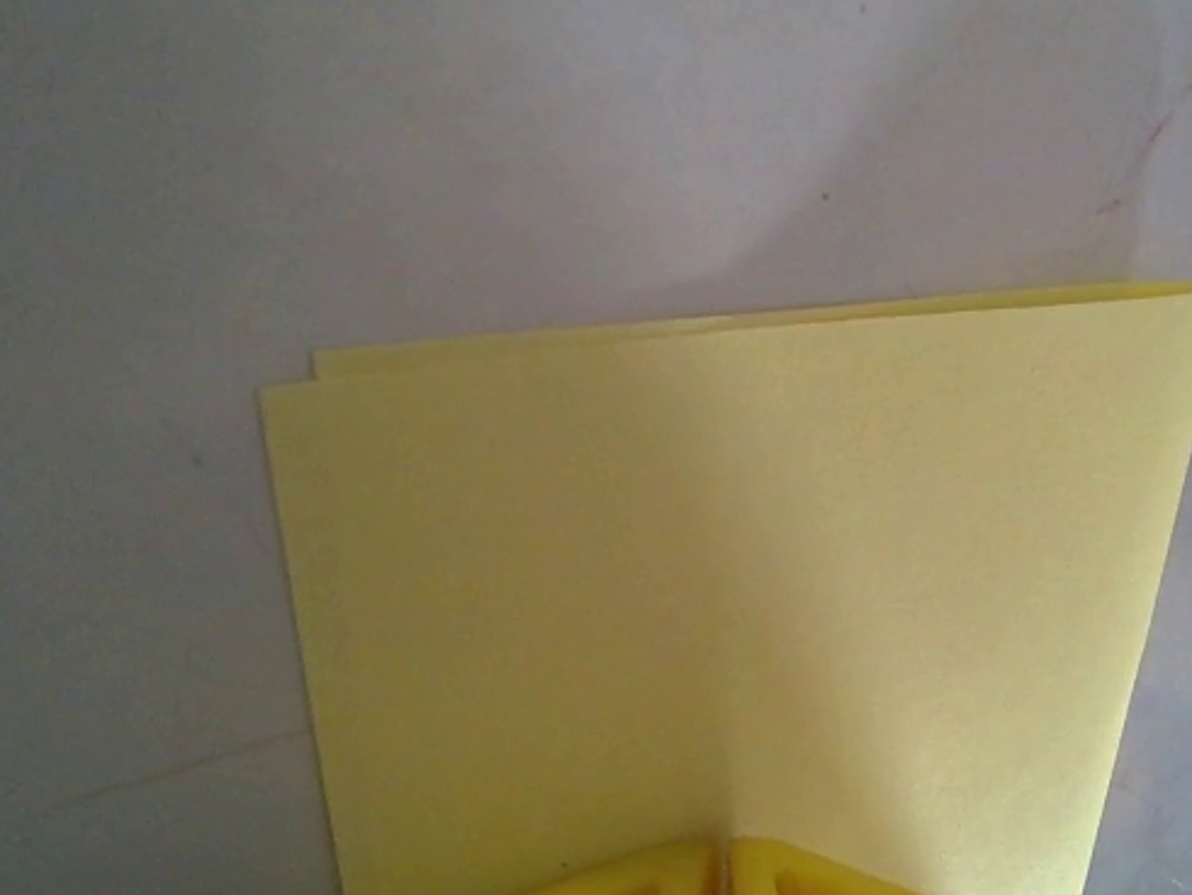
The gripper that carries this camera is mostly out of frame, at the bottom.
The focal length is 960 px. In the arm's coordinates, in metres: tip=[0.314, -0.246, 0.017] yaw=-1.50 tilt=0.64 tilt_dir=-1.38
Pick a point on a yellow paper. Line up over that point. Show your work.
Yellow paper: at (808, 582)
Spot straight below the gripper: (710, 886)
Gap right in the image ≈ 0.011 m
Gap up in the image ≈ 0.030 m
Image right, in the arm's axes = (cos(yaw), sin(yaw)) = (cos(-1.50), sin(-1.50)) = (0.071, -0.997)
Image up, in the arm's axes = (-sin(yaw), cos(yaw)) = (0.997, 0.071)
Move = gap right · image right + gap up · image up = 0.011 · (0.071, -0.997) + 0.030 · (0.997, 0.071) = (0.031, -0.009) m
Target = tip + move = (0.314, -0.246) + (0.031, -0.009) = (0.345, -0.255) m
Distance to move = √(0.031² + (-0.009)²) = 0.032 m
Lined up before the move (within 0.02 m)? 0.032 ≥ 0.02, so no
